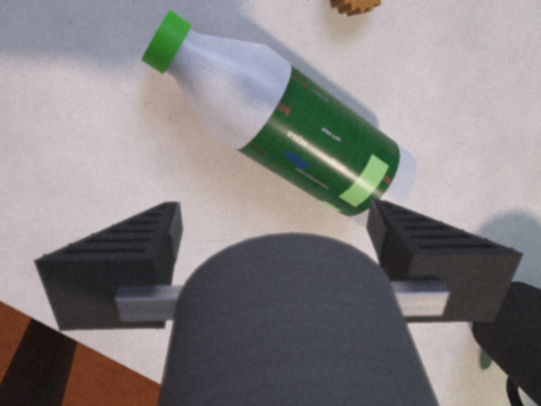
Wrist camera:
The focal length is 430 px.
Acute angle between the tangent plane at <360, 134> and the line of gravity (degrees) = 54
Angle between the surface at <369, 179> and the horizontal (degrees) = 4
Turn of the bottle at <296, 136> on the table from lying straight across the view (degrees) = 33
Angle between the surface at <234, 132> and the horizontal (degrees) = 46
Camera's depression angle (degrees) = 67
